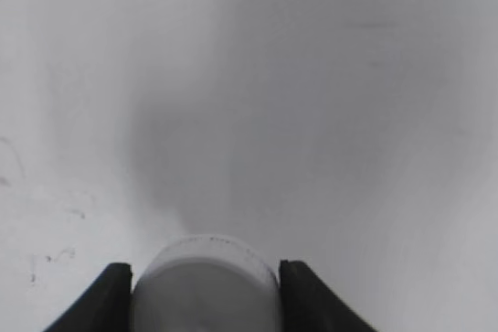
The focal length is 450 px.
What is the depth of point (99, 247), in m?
0.164
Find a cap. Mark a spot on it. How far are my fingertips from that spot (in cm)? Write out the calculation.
Where the fingertips would meet: at (206, 297), depth ≈ 12.1 cm
Cap: at (206, 314), depth ≈ 10.9 cm
Forward = object depth - fingertip depth = 10.9 - 12.1 = -1.2 cm
Right of the fingertips ≈ 0.0 cm
Down from the fingertips ≈ 0.1 cm
Distance = √(forward² + right² + down²) = √((-1.2)² + 0.0² + 0.1²) = 1.2 cm
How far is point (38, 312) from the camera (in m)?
0.174
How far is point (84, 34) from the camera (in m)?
0.142
